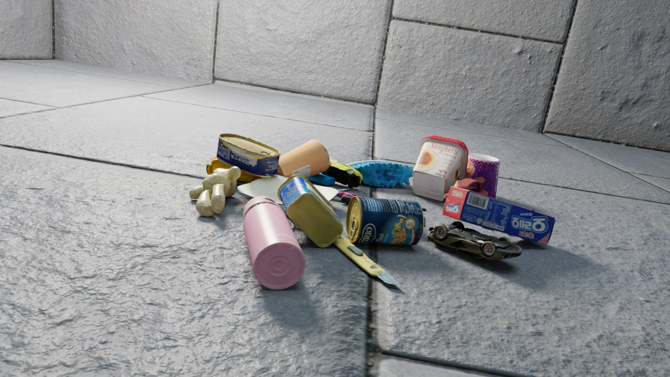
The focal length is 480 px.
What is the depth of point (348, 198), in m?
0.980
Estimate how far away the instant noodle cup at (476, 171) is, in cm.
118.1
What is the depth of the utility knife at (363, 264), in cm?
71.3
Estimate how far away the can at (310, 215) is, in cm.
75.8
